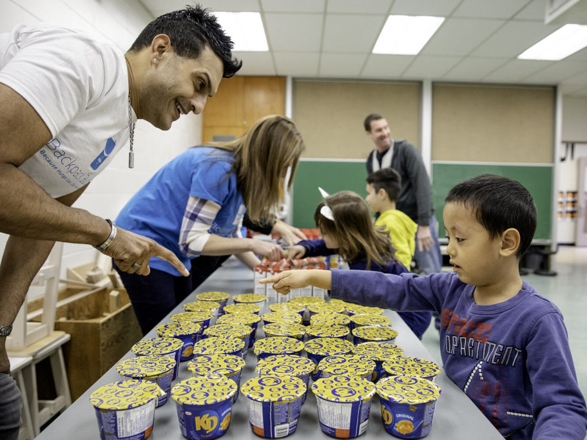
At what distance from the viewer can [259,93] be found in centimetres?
612

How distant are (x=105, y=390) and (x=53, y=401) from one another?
1629mm

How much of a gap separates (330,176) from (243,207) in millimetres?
4517

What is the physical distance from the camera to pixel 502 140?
6.29 meters

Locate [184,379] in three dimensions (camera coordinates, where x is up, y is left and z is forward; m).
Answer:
(-0.36, 0.24, 0.92)

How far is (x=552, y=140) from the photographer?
630 centimetres

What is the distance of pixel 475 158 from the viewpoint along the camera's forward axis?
630 cm

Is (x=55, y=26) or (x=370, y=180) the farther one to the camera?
(x=370, y=180)

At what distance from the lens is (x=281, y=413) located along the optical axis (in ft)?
2.32

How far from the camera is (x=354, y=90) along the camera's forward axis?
6236 mm

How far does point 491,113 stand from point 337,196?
5487 millimetres

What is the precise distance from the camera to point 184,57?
1011 mm

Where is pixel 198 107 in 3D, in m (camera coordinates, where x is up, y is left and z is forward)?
(0.30, 0.25, 1.11)

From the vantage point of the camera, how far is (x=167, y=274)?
5.30ft

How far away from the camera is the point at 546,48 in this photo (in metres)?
4.94

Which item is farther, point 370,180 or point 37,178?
point 370,180

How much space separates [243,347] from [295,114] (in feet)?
18.3

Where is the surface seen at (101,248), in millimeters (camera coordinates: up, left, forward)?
(-63, 416, 897)

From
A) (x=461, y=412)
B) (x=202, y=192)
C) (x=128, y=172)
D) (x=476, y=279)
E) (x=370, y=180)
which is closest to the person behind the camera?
(x=461, y=412)

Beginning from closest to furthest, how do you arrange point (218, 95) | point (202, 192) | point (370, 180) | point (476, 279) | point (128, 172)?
point (476, 279), point (202, 192), point (370, 180), point (128, 172), point (218, 95)

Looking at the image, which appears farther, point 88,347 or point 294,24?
point 294,24

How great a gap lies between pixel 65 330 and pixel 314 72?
16.2ft

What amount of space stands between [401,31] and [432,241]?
2551 mm
